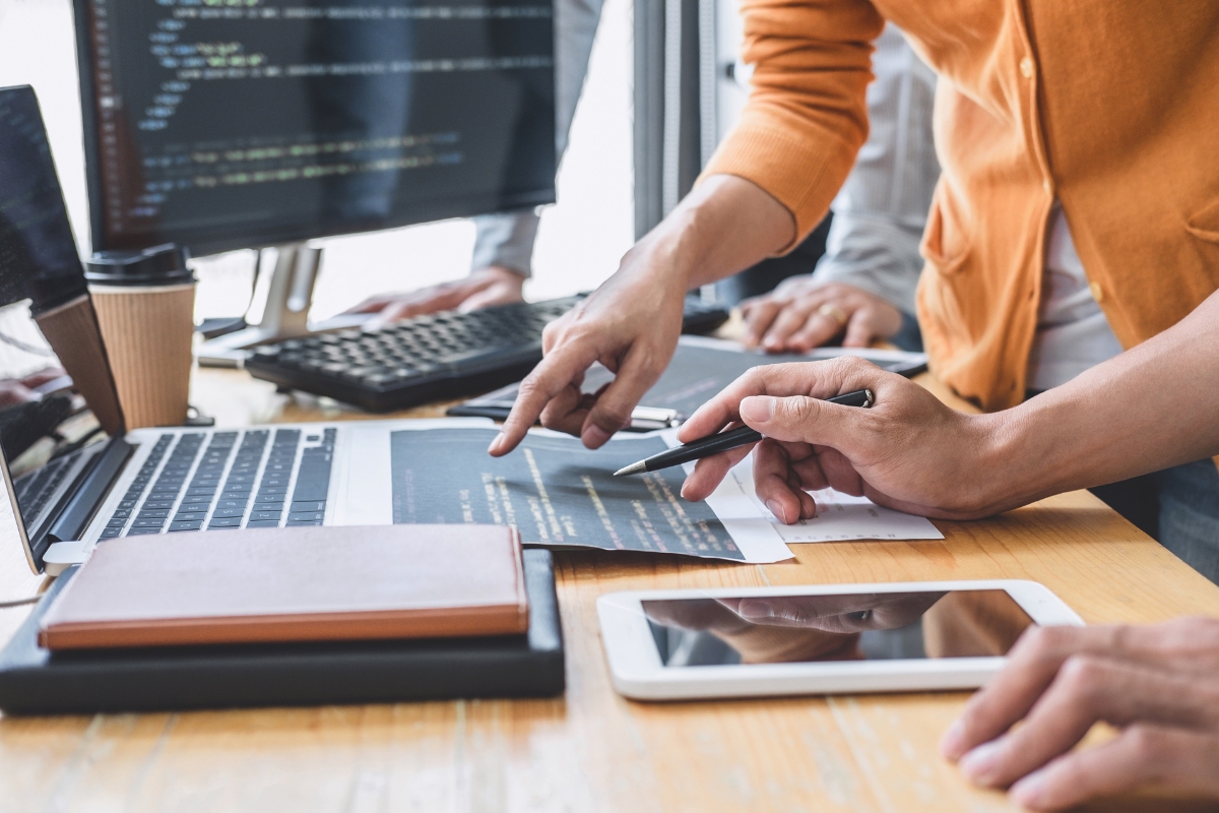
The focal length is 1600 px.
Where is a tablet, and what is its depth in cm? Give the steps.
Position in the image: (817, 635)
Edges: (604, 646), (1080, 624)
Span in pixels = sqrt((1080 - 604)**2 + (646 - 624)**2) = 477 px
Real span ~ 20.3 cm
Depth = focal length * real span / span in pixels = 1600 * 20.3 / 477 = 68.1 cm
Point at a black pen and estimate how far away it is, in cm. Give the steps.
Position in the image: (723, 441)
Edges: (616, 476), (870, 392)
Span in pixels = sqrt((870 - 616)**2 + (476 - 392)**2) = 268 px
Real span ~ 13.9 cm
Depth = focal length * real span / span in pixels = 1600 * 13.9 / 268 = 83.0 cm
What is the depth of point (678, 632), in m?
0.686
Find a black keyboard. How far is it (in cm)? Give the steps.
Position in the image: (428, 355)
Edges: (256, 377), (724, 315)
Span in pixels = sqrt((724 - 256)**2 + (377 - 315)**2) = 472 px
Real span ~ 31.6 cm
Depth = focal length * real span / span in pixels = 1600 * 31.6 / 472 = 107.1 cm
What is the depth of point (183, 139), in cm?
104.5
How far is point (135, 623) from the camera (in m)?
0.643
